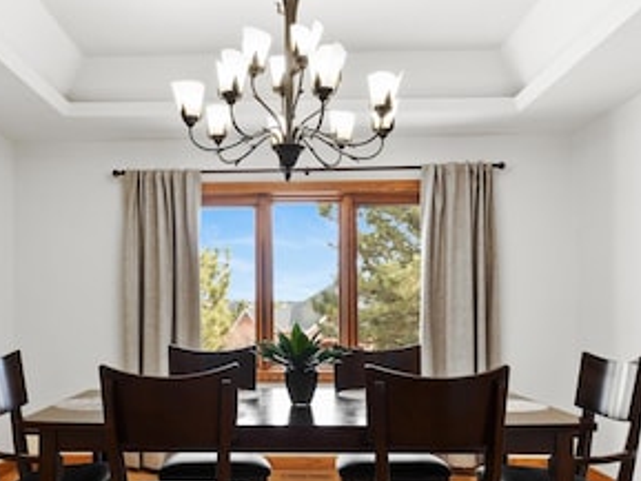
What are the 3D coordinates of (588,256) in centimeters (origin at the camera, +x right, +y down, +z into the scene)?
(168, 11, 510)

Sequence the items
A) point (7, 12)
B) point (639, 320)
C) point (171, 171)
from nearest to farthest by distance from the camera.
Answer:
1. point (7, 12)
2. point (639, 320)
3. point (171, 171)

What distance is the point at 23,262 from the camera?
17.1ft

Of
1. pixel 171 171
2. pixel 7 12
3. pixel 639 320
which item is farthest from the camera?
pixel 171 171

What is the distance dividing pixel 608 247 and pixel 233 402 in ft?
10.5

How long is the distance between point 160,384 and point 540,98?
3.02m

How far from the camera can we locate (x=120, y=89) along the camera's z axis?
4.71 metres

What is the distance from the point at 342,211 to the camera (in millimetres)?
5493

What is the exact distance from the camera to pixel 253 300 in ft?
17.8

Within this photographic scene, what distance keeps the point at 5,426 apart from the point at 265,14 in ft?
10.1

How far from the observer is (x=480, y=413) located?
2.31m

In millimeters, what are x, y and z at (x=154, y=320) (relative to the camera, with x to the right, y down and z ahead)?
(-1102, 529, 5036)

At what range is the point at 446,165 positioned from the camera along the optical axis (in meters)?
5.25

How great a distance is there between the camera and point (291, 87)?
3.10 meters

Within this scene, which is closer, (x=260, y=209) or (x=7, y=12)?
(x=7, y=12)

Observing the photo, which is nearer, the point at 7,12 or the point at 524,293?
the point at 7,12

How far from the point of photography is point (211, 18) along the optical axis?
165 inches

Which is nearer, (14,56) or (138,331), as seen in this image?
(14,56)

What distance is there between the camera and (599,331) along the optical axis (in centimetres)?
488

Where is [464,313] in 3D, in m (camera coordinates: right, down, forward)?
(0.92, 0.48, 5.12)

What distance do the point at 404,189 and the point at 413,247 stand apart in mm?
401

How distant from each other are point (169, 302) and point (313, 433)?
2.70 metres

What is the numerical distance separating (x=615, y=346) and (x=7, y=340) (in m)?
3.82
